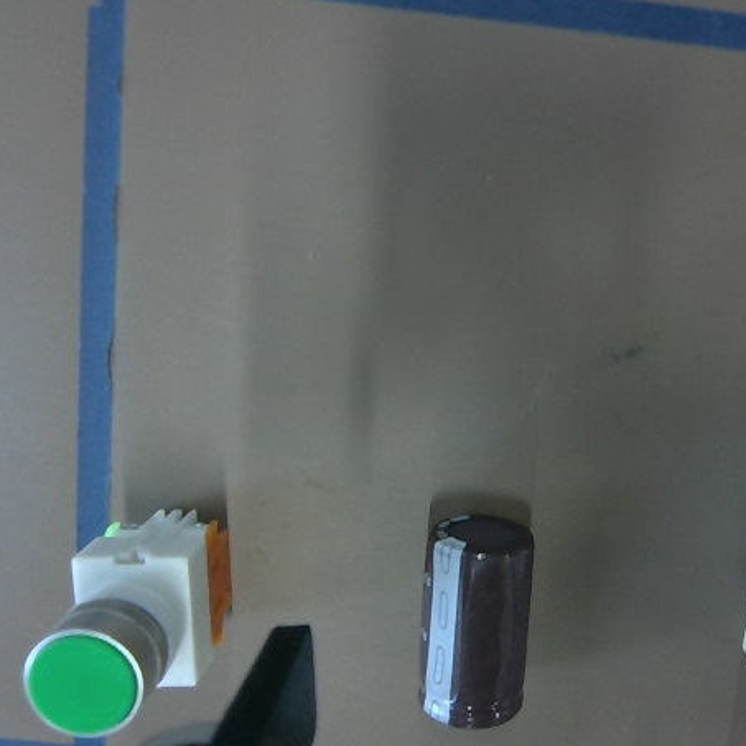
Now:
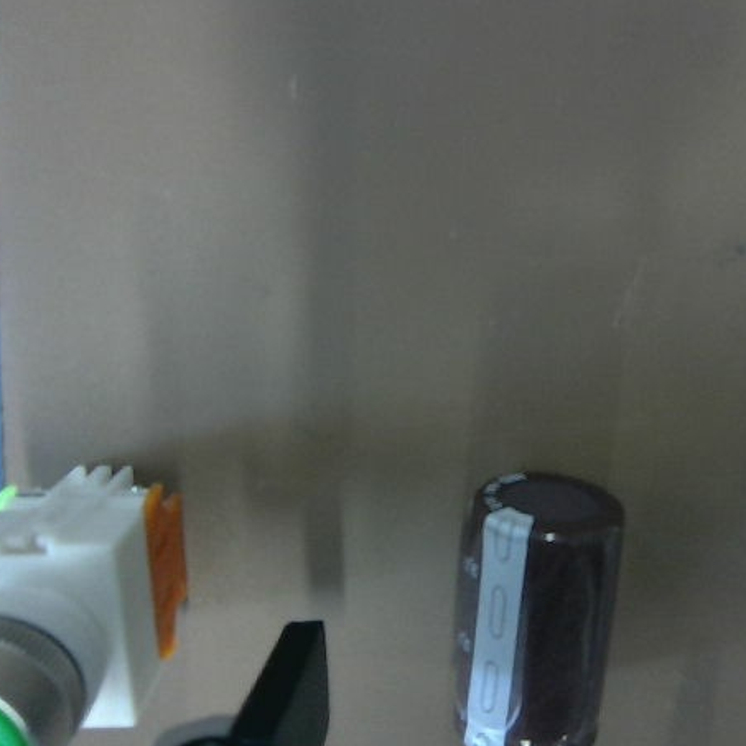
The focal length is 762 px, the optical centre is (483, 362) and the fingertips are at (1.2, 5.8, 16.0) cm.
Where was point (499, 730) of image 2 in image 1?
[446, 697]
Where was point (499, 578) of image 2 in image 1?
[444, 586]
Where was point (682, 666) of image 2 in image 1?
[594, 664]
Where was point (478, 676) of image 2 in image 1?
[432, 658]
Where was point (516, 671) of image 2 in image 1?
[455, 652]
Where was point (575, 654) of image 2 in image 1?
[498, 640]
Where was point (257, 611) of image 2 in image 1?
[280, 616]
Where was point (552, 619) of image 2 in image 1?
[480, 614]
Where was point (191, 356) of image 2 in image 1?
[239, 434]
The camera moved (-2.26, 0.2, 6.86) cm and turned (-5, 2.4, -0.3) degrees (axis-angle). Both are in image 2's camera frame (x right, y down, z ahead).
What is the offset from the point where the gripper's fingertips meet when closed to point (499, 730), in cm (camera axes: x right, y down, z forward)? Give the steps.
In image 1: (446, 697)
Lens distortion: small
Without the rotation = (446, 697) rotated by (5, -2.4, 0.3) degrees = (414, 621)
Shift in y = 621 - 730 = -109 px
Pixels from centre = 621 - 362 = 259 px
Depth = (focal length × move down - pixels from centre × move ahead) / shift = (762 × 0.2 - 259 × 6.86) / (-109) = (152.4 - 1776.74) / (-109) = -1624.34 / (-109) = 14.9 cm
Right of the camera = (x - centre x) × depth / focal length = (499 - 483) × 14.9 / 762 = 0.3 cm
Down from the camera = (y - centre y) × depth / focal length = (730 - 362) × 14.9 / 762 = 7.2 cm
From the fingertips = (right, down, depth) - fingertips = (0.3, 7.2, 14.9) - (1.2, 5.8, 16.0) = (-0.9, 1.4, -1.1) cm
Would closing now pinch that exact spot? maybe
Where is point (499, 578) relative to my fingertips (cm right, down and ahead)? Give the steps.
In image 1: (444, 586)
Lens distortion: small
Without the rotation = (444, 586) rotated by (5, -2.4, 0.3) degrees = (412, 516)
Shift in x = 412 - 499 = -87 px
Pixels from centre = 412 - 483 = -71 px
Depth = (focal length × move right - pixels from centre × move ahead) / shift = (762 × (-2.26) - (-71) × 6.86) / (-87) = (-1722.12 - (-487.06)) / (-87) = -1235.06 / (-87) = 14.2 cm
Right of the camera = (x - centre x) × depth / focal length = (499 - 483) × 14.2 / 762 = 0.3 cm
Down from the camera = (y - centre y) × depth / focal length = (578 - 362) × 14.2 / 762 = 4.0 cm
From the fingertips = (right, down, depth) - fingertips = (0.3, 4.0, 14.2) - (1.2, 5.8, 16.0) = (-0.9, -1.8, -1.8) cm
Would closing now pinch that exact spot? no
